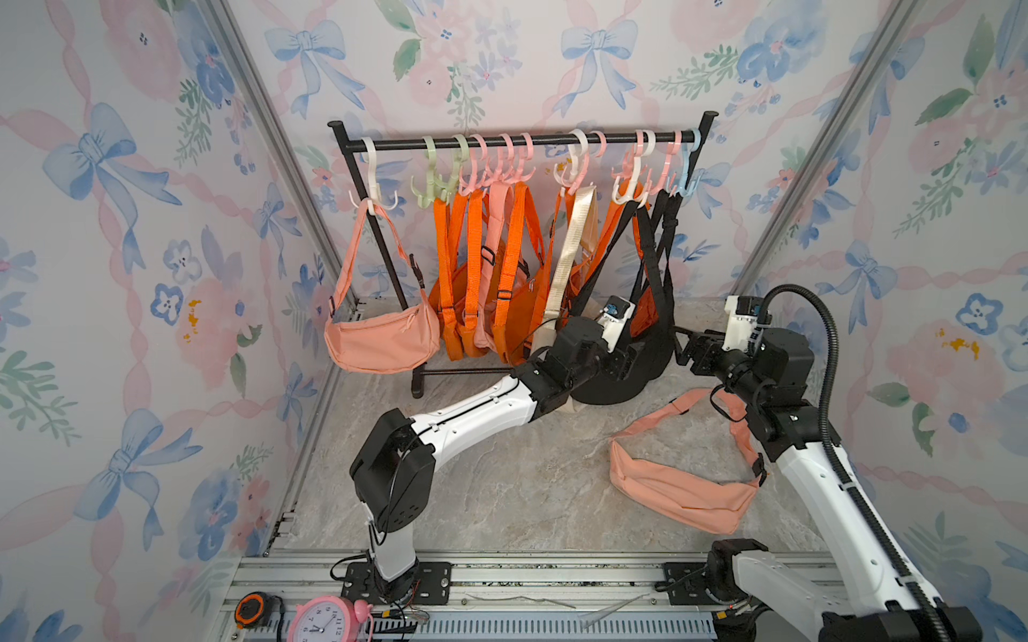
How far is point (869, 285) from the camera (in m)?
0.791
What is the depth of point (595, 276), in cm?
81.9
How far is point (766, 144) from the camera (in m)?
0.909
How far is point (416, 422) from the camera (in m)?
0.491
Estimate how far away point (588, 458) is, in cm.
91.9
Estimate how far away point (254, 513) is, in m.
0.818
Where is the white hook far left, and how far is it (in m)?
(375, 199), 0.732 m
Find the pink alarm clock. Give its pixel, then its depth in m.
(331, 614), 0.704 m
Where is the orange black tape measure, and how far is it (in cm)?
(262, 609), 70.5 cm
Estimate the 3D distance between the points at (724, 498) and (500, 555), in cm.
47.0
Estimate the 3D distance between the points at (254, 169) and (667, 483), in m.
1.078
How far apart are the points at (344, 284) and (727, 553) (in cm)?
85.0
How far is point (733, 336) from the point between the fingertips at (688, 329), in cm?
10.6
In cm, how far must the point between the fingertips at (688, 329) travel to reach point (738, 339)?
10.9
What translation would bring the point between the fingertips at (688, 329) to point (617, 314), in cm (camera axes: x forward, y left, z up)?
-9.1, 15.6, 2.3
